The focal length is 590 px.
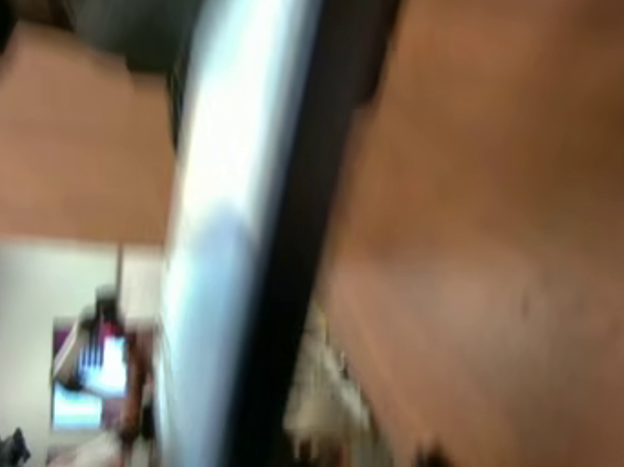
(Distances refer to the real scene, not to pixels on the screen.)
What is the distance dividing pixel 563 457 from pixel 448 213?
236 millimetres

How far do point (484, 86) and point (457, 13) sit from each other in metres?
0.098

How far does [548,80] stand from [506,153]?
6.4 centimetres

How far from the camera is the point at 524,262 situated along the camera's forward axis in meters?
0.433

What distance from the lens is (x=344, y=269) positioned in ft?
2.524

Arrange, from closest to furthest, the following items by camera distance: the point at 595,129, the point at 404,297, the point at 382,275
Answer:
the point at 595,129
the point at 404,297
the point at 382,275

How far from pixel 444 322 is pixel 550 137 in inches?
7.60

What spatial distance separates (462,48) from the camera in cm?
54.1

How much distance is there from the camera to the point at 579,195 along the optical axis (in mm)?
387

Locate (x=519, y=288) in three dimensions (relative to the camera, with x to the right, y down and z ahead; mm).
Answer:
(156, 41, 437)

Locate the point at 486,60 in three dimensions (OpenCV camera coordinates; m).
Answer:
(0.149, -0.147, 0.504)

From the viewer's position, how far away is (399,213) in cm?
63.8

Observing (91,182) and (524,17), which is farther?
(91,182)

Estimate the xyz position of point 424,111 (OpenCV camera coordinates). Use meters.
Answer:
(0.115, -0.123, 0.603)

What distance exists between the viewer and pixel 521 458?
16.43 inches

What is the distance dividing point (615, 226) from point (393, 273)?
0.300 meters

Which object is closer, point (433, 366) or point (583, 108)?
point (583, 108)

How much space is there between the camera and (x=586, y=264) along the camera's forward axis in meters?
0.376

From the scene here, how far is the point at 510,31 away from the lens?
477 millimetres

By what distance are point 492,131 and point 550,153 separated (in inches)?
3.09

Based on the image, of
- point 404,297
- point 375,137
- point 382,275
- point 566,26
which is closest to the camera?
point 566,26

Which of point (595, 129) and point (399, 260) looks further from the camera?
point (399, 260)

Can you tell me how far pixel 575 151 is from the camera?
394 mm
